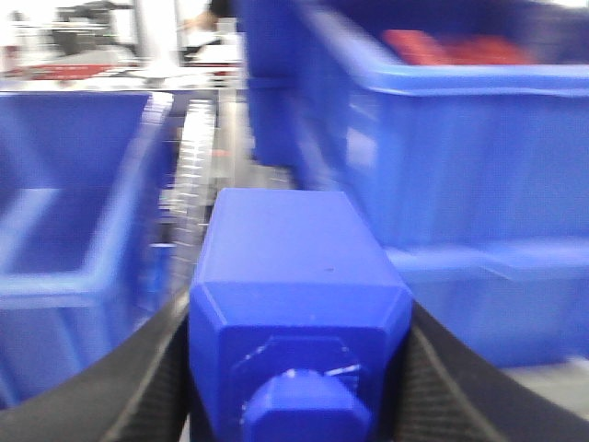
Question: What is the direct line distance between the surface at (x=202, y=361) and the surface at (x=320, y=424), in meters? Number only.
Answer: 0.026

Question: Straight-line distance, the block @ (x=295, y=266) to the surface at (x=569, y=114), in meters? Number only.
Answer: 0.331

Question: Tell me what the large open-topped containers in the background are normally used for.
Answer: Holding and sorting items

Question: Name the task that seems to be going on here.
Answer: Picking up or moving an object

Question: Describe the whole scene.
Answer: A shiny blue object with angled faces and a rounded bump on its front sits close to the camera, with dark gripper parts on either side. Behind it, out of focus, are large blue bins, one of which has something red in it. A silvery metallic strip runs between the bins, and the far background is bright.

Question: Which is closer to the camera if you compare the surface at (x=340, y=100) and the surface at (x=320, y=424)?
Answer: surface at (x=320, y=424)

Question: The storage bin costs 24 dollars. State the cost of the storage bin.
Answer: The storage bin costs 24 dollars.

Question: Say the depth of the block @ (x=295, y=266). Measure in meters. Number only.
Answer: 0.098

